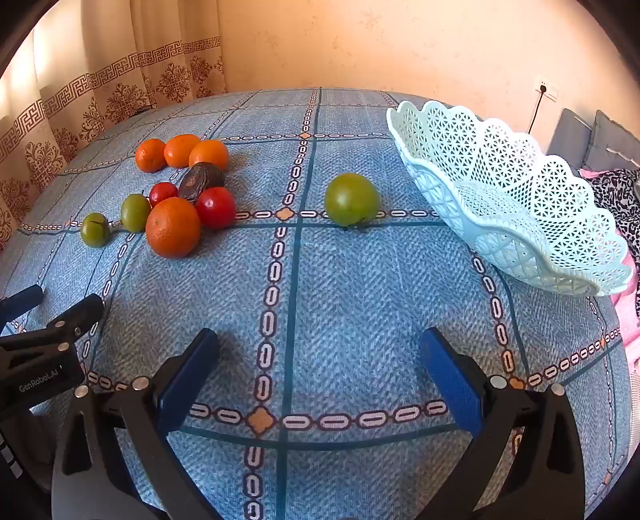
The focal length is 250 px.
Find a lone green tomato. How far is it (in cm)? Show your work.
Location: (351, 199)
Opposite edges: (324, 207), (377, 191)
Apparent size = √((377 − 324)² + (207 − 191)²) = 55 px
Physical size ≈ 3.3 cm
Distance = focal length × physical size / apparent size = 250 × 3.3 / 55 = 15.0 cm
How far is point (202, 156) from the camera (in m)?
0.175
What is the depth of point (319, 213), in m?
0.165
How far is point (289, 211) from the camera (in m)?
0.166
